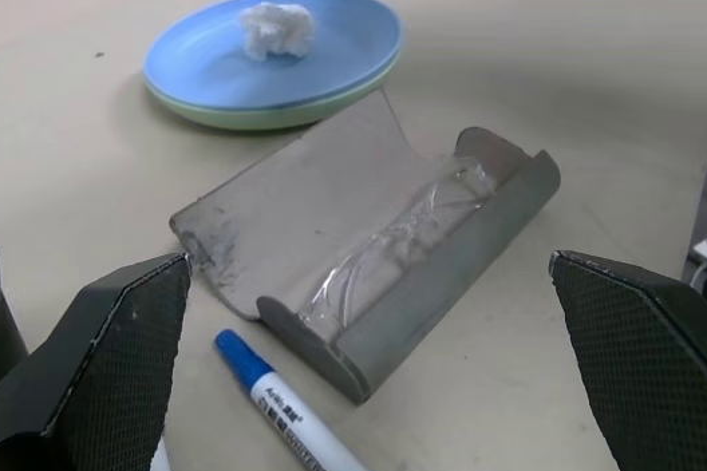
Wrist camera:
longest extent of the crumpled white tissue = 0.053 m
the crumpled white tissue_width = 0.037 m
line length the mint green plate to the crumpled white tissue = 0.101 m
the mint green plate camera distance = 0.332 m
